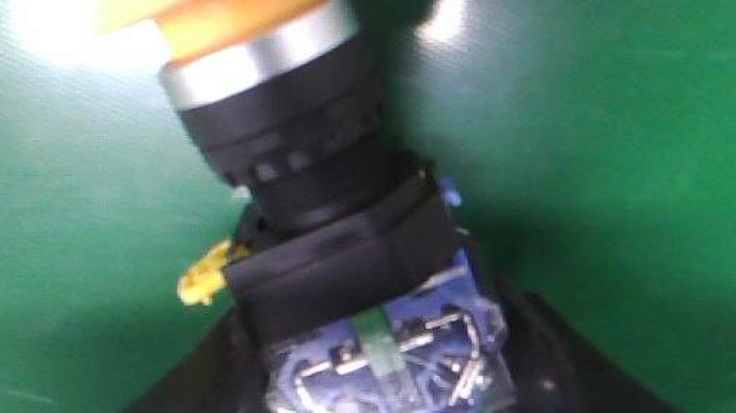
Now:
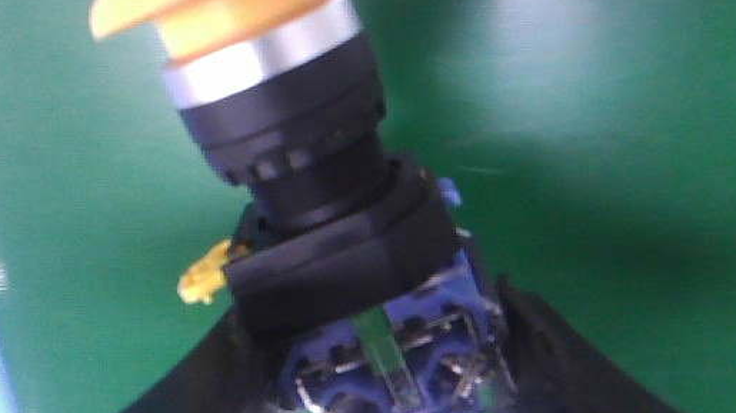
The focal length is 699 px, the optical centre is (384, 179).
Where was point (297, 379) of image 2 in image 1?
moved
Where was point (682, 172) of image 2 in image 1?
[92, 155]
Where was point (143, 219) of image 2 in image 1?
out of view
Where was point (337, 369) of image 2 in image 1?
moved
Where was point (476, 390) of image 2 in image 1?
moved
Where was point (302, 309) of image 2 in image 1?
moved
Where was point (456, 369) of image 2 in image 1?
moved
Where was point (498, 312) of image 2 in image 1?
on the gripper
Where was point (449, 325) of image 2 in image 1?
moved
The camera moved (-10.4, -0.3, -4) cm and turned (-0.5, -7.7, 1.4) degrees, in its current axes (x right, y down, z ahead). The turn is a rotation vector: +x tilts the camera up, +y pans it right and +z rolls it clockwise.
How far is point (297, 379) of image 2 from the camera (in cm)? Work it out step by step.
Match in image 1: it moved, so can't triangulate
Depth: about 11.0 cm
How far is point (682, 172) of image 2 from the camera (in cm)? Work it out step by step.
Match in image 1: (92, 155)
Lens distortion: small
With the camera's turn undone = (92, 155) rotated by (0.5, 7.7, -1.4) degrees = (196, 156)
Shift in x = 196 - 682 = -486 px
Pixels from centre = 196 - 384 = -188 px
Depth = (focal length * move right - pixels from centre * move ahead) / shift = (699 * (-10.4) - (-188) * (-4)) / (-486) = (-7269.6 - 752) / (-486) = -8021.6 / (-486) = 16.5 cm
